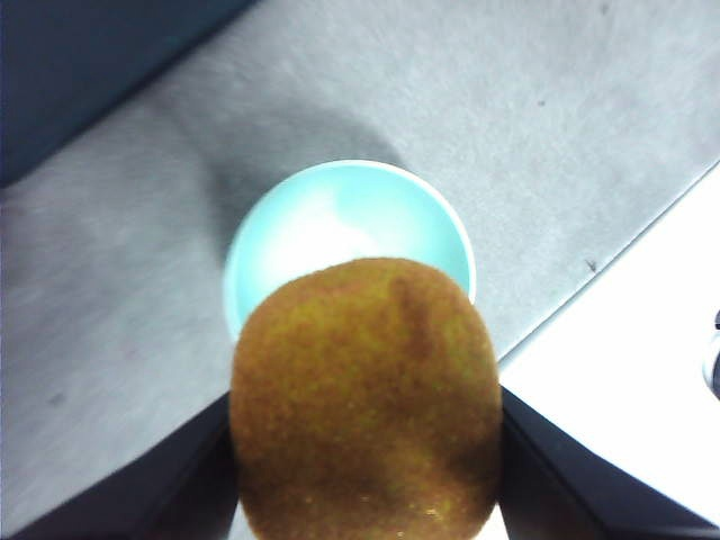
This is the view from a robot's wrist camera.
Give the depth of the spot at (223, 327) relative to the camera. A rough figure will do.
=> 0.29 m from the camera.
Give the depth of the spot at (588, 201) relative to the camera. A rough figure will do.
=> 0.33 m from the camera.
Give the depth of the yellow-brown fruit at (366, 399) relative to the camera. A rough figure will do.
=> 0.09 m from the camera.
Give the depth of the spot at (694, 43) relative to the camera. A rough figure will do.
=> 0.34 m from the camera.
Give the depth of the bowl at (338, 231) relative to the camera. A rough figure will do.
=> 0.30 m from the camera.
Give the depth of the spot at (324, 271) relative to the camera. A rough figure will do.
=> 0.11 m from the camera.
